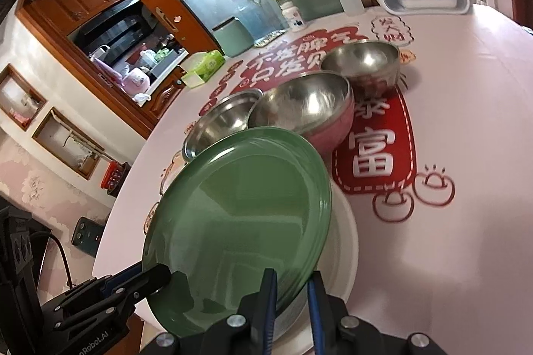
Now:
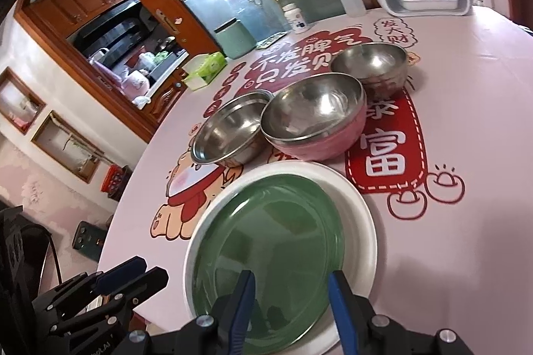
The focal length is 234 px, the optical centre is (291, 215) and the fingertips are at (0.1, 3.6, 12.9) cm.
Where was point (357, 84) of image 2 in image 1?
[344, 82]
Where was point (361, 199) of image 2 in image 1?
[345, 201]
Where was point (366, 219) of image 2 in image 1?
[349, 221]
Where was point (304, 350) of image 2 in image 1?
[285, 349]
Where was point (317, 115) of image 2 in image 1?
[304, 114]
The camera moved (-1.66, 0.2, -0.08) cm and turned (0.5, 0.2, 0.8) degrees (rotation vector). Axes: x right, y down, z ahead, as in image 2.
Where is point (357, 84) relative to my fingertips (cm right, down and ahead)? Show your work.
Same point in image 1: (344, 82)
Lens distortion: too large to triangulate
Depth ≈ 21.5 cm
Right of the camera ≈ 7.1 cm
Down from the camera ≈ -14.2 cm
From the fingertips = (right, down, depth) - fingertips = (7.1, -14.2, 21.5) - (0.1, 3.6, 12.9) = (7.0, -17.8, 8.6) cm
If I closed now, would that point be between the fingertips? no
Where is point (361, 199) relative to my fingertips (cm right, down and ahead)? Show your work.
Same point in image 1: (345, 201)
Lens distortion: too large to triangulate
Depth ≈ 20.6 cm
Right of the camera ≈ 6.4 cm
Down from the camera ≈ -1.5 cm
From the fingertips = (right, down, depth) - fingertips = (6.4, -1.5, 20.6) - (0.1, 3.6, 12.9) = (6.3, -5.1, 7.7) cm
If I closed now, would that point be between the fingertips? no
